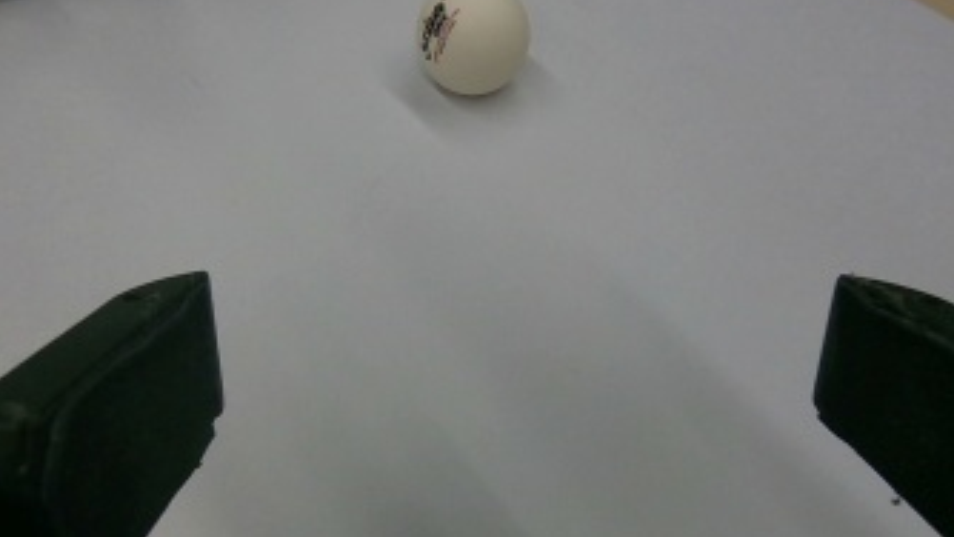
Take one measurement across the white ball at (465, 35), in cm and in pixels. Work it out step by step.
Actual span ≈ 3.7 cm
Opposite edges: (418, 35), (529, 35)
Span in the image = 529 - 418 = 111 px
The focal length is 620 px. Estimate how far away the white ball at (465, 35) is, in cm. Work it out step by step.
Distance from the camera = focal length * actual span / span in the image = 620 * 3.7 / 111 = 20.7 cm
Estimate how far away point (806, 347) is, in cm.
18.3
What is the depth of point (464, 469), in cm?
15.4
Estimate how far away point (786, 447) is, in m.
0.165
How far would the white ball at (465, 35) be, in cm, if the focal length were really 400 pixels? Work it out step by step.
Distance from the camera = focal length * actual span / span in the image = 400 * 3.7 / 111 = 13.3 cm
